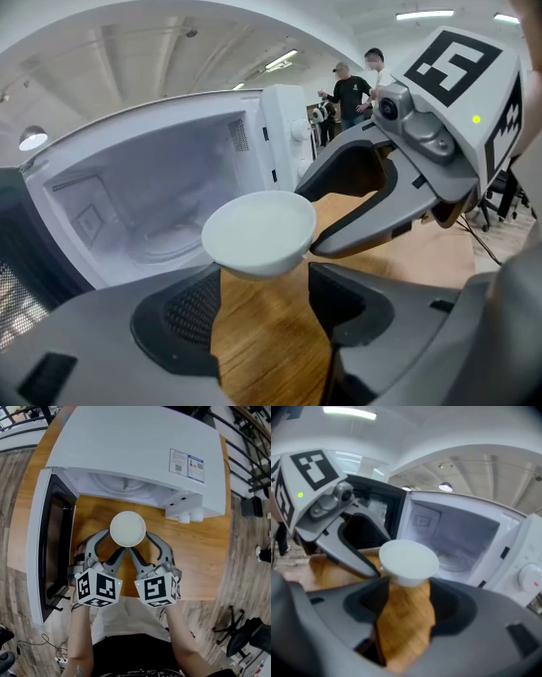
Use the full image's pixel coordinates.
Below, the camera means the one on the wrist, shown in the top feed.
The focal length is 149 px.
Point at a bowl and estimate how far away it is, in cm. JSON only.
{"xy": [259, 231], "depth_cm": 11.8}
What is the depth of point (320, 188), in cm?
15.7
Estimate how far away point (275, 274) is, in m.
0.095
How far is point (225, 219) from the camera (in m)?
0.124
